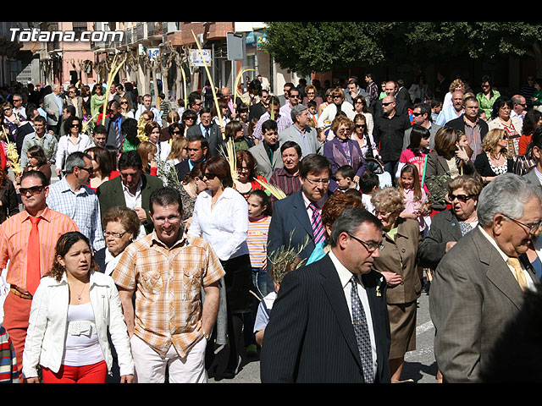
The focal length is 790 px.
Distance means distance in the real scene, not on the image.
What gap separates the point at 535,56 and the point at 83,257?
836 inches

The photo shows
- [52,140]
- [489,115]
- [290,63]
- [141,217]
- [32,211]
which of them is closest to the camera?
[32,211]

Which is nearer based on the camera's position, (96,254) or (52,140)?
(96,254)

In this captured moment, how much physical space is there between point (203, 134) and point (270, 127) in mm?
2498

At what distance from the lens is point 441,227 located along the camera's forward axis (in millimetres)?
6000

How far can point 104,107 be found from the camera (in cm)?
1406

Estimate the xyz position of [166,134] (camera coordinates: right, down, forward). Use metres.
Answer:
(-1.78, -1.16, 13.38)

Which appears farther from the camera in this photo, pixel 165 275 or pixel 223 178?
pixel 223 178

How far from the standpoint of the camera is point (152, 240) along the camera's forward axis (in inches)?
206

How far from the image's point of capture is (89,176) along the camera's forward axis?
26.5 ft

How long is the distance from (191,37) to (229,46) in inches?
1385

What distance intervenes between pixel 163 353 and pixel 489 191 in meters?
2.45

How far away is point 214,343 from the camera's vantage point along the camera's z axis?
23.4ft

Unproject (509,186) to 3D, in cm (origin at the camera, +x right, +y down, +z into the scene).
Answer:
(112, -8, 369)

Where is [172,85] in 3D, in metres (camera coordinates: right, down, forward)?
(-7.13, -8.47, 56.91)

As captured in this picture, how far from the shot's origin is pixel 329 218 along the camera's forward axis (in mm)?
5070

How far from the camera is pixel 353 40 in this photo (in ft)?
92.8

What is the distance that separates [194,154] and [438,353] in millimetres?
6163

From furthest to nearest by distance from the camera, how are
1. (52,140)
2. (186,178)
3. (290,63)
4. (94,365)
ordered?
(290,63), (52,140), (186,178), (94,365)

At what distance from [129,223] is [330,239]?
8.29ft

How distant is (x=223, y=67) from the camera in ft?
165

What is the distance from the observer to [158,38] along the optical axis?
62375 mm

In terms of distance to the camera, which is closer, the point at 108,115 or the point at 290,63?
the point at 108,115
